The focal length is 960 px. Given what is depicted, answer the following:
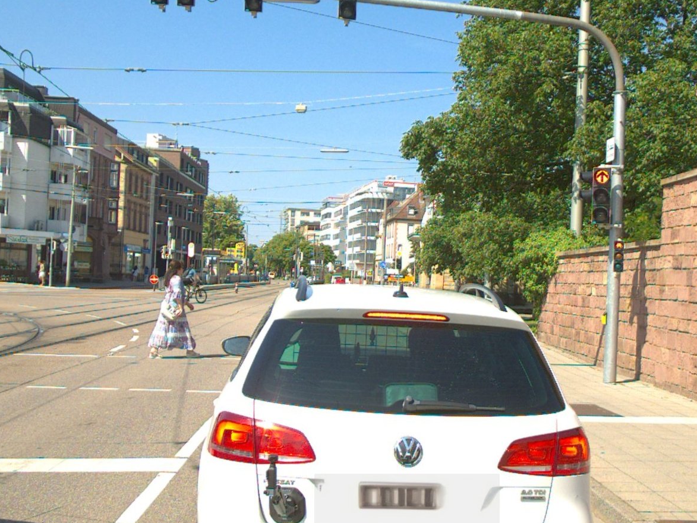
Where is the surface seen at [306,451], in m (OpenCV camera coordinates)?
(-0.16, 0.69, 3.67)

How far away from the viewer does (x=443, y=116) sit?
2650cm

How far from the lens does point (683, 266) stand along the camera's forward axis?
1344 cm

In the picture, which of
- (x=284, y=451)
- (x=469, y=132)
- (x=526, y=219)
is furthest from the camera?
(x=526, y=219)

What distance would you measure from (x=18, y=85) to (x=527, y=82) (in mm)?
61558

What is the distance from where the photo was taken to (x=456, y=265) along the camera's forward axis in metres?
52.4

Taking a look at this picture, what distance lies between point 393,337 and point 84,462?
4.43m

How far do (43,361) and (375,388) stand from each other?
1307cm

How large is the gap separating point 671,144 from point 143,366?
12.2m

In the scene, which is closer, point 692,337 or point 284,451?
point 284,451

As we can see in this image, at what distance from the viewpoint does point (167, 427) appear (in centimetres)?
924

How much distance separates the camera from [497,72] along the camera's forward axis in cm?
2338

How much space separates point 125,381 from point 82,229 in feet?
229

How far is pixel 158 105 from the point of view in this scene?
42396mm

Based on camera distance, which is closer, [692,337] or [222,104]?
[692,337]

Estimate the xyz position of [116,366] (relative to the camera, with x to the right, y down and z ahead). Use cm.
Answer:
(-357, 155, 1487)

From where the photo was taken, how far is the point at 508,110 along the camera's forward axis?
2317cm

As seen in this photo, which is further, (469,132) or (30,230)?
(30,230)

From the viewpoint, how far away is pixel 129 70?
20780 mm

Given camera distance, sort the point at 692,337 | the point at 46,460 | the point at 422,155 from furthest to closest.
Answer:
the point at 422,155
the point at 692,337
the point at 46,460

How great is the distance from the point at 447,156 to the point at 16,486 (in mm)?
23168

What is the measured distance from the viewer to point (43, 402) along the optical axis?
10871mm

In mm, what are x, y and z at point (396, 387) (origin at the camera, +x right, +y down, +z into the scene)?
(190, 477, 3795)
